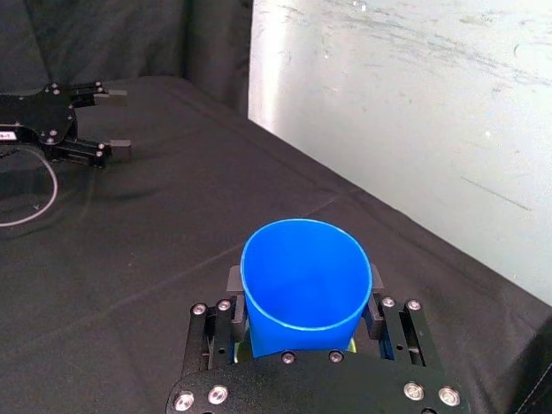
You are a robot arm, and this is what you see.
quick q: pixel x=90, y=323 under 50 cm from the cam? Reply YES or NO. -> YES
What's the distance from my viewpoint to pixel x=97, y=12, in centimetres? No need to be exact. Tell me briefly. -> Roughly 68 cm.
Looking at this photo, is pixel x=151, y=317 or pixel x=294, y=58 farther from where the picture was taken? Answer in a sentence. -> Pixel x=294, y=58 is deeper.
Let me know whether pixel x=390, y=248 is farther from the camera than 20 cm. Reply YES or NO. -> YES
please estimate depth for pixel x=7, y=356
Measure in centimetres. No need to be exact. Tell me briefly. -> Approximately 25 cm.
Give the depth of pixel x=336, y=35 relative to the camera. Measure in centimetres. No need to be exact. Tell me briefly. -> About 76 cm.
